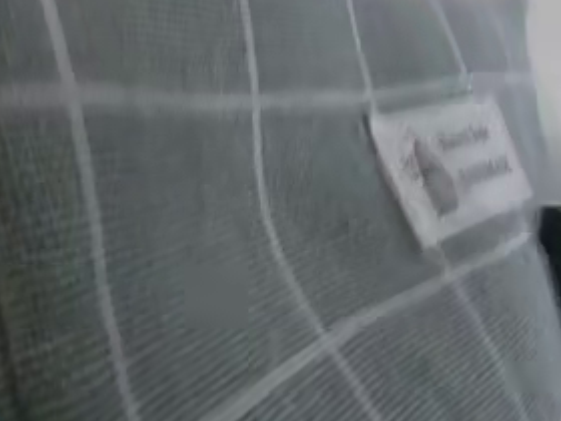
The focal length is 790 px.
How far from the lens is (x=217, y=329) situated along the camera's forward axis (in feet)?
0.288

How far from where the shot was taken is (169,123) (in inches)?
3.51

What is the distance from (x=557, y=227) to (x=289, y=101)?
1.63 inches

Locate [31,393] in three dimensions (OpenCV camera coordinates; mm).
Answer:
(-21, 15, 66)

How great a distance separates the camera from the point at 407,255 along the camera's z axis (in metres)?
0.134

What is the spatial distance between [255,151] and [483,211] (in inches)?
2.92

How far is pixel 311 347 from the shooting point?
10.3 cm

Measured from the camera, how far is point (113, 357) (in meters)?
0.073

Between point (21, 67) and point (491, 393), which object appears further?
point (491, 393)

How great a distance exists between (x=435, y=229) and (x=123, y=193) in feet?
0.258

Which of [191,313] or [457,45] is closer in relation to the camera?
[191,313]

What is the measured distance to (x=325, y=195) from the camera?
0.118 meters

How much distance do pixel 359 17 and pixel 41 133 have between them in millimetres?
84

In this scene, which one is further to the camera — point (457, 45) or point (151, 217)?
point (457, 45)

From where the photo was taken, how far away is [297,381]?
98 millimetres

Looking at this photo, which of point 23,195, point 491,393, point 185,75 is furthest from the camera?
point 491,393

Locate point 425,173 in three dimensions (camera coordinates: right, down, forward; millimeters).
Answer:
(27, -7, 147)

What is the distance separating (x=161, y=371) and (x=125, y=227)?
0.015 metres

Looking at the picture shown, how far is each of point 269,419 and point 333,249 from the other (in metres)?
0.034

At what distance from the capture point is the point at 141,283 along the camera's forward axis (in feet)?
0.257

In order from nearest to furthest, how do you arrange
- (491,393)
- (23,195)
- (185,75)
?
(23,195)
(185,75)
(491,393)

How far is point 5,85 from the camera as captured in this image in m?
0.068

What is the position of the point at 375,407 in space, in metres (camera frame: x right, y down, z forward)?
(0.013, 0.027, 0.110)
